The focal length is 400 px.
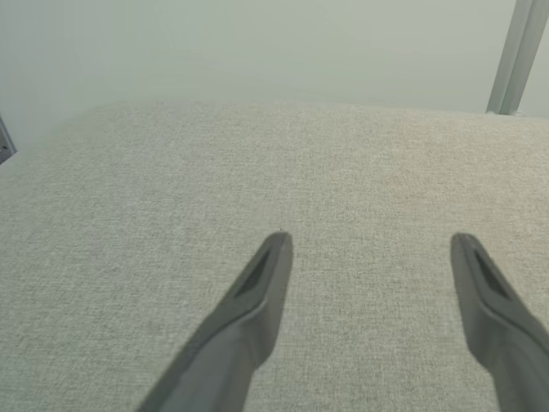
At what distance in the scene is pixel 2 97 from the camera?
0.79 m

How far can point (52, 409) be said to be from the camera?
18.4 cm

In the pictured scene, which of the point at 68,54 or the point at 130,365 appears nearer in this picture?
the point at 130,365

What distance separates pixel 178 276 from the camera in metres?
0.23

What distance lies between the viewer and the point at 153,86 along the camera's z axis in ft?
2.46

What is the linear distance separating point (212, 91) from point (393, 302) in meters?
0.62

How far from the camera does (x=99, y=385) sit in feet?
0.62

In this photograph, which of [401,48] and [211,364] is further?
[401,48]

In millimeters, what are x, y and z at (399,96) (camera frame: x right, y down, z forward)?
(229, -201, 717)

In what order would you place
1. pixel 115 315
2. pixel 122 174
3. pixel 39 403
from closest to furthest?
pixel 39 403 → pixel 115 315 → pixel 122 174

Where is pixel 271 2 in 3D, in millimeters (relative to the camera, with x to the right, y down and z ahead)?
(-2, -315, 647)

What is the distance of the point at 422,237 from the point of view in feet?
0.80

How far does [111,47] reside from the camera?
0.72 metres

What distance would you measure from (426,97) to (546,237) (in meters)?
0.54

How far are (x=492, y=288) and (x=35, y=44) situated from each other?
81.8cm

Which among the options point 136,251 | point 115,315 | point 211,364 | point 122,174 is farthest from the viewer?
point 122,174

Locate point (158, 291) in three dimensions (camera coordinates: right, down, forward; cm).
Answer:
(-6.0, 4.6, 22.9)

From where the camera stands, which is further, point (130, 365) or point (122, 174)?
point (122, 174)

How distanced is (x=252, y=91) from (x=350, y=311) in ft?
1.95

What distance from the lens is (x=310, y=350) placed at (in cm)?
19.2

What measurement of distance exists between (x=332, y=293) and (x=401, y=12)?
57.6 cm

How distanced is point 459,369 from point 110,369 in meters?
0.16

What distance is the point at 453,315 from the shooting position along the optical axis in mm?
198
